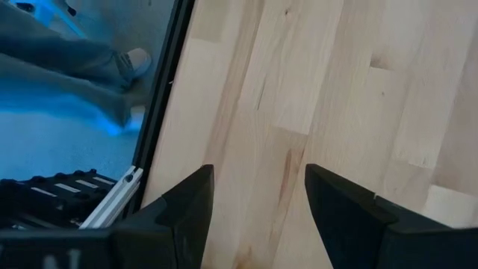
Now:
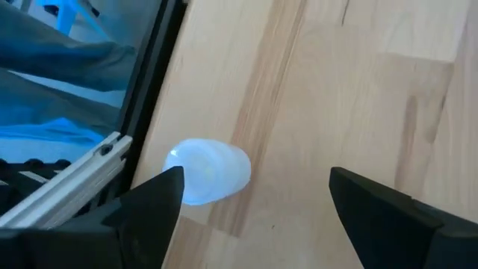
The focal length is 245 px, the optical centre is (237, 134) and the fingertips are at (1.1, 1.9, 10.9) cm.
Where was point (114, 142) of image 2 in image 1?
[133, 173]
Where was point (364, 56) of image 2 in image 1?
[268, 128]
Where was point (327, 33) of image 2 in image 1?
[250, 114]
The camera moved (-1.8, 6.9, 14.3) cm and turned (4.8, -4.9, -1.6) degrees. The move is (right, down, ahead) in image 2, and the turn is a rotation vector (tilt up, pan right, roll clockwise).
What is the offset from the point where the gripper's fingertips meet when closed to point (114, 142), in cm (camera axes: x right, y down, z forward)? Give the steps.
Match in image 1: (133, 173)
Lens distortion: small
Corrected for the turn = (133, 173) rotated by (-4.8, 4.9, 1.6) degrees = (154, 190)
Shift in y = 190 − 142 = 48 px
Pixels from centre = 190 − 134 = 56 px
Depth = (focal length × move down − pixels from centre × move ahead) / shift = (245 × 6.9 − 56 × 14.3) / 48 = (1690.5 − 800.8) / 48 = 889.7 / 48 = 18.5 cm
Right of the camera = (x − centre x) × depth / focal length = (114 − 237) × 18.5 / 245 = -9.3 cm
Down from the camera = (y − centre y) × depth / focal length = (142 − 134) × 18.5 / 245 = 0.6 cm
From the fingertips = (right, down, depth) − fingertips = (-9.3, 0.6, 18.5) − (1.1, 1.9, 10.9) = (-10.4, -1.3, 7.6) cm
Between the fingers? no
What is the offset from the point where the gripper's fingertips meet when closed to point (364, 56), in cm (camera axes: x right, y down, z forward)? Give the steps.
Match in image 1: (268, 128)
Lens distortion: small
Corrected for the turn = (268, 128) rotated by (-4.8, 4.9, 1.6) degrees = (290, 150)
Shift in y = 150 − 56 = 94 px
Pixels from centre = 150 − 134 = 16 px
Depth = (focal length × move down − pixels from centre × move ahead) / shift = (245 × 6.9 − 16 × 14.3) / 94 = (1690.5 − 228.8) / 94 = 1461.7 / 94 = 15.6 cm
Right of the camera = (x − centre x) × depth / focal length = (364 − 237) × 15.6 / 245 = 8.1 cm
Down from the camera = (y − centre y) × depth / focal length = (56 − 134) × 15.6 / 245 = -5.0 cm
From the fingertips = (right, down, depth) − fingertips = (8.1, -5.0, 15.6) − (1.1, 1.9, 10.9) = (7.0, -6.9, 4.7) cm
Between the fingers? no
